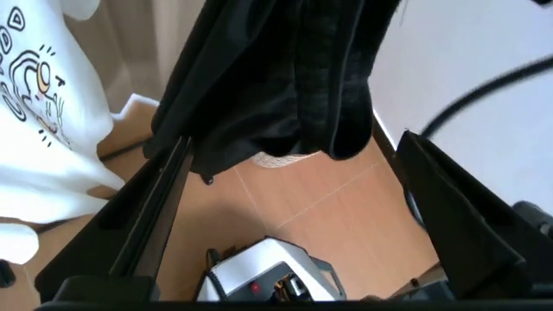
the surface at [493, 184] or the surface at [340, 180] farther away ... surface at [340, 180]
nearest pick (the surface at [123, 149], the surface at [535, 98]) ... surface at [535, 98]
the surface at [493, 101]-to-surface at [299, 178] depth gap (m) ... 0.328
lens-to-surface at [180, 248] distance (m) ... 1.109
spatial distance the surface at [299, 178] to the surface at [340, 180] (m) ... 0.226
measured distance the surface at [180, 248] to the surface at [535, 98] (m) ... 1.373
